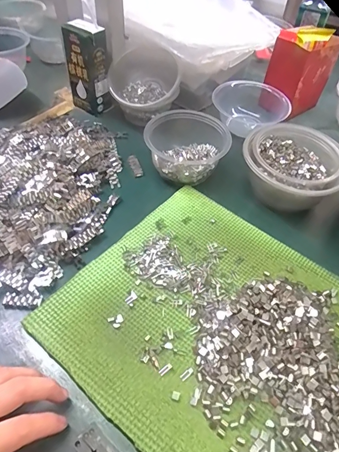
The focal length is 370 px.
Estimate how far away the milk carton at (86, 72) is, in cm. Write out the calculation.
Edge pixels: (82, 19), (94, 115)
Actual span ~ 15.1 cm
Span in pixels = sqrt((94 - 82)**2 + (115 - 19)**2) = 97 px
Distance from the camera = focal length * actual span / span in pixels = 370 * 15.1 / 97 = 57.6 cm
